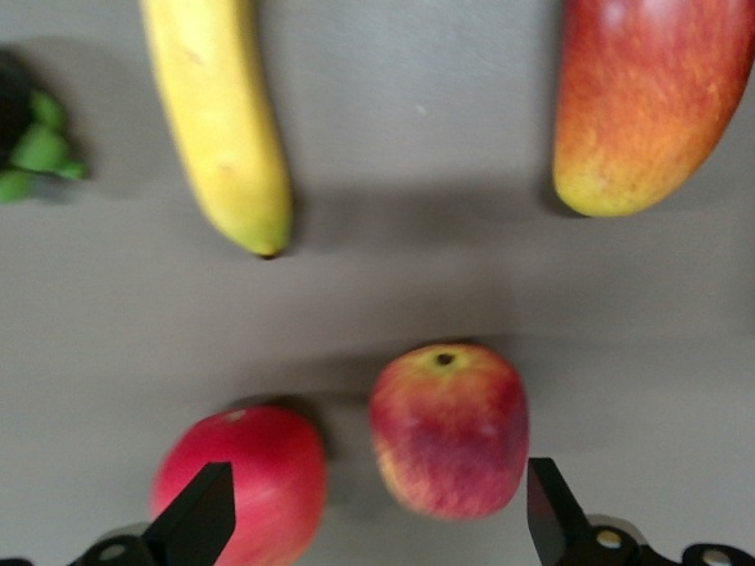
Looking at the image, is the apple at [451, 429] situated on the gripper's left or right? right
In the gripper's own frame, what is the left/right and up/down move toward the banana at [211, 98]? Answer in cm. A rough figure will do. left by 6 cm; up by 13 cm
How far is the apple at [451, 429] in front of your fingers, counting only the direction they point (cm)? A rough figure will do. approximately 3 cm
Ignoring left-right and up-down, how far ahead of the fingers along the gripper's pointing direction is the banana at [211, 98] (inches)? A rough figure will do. approximately 1 in
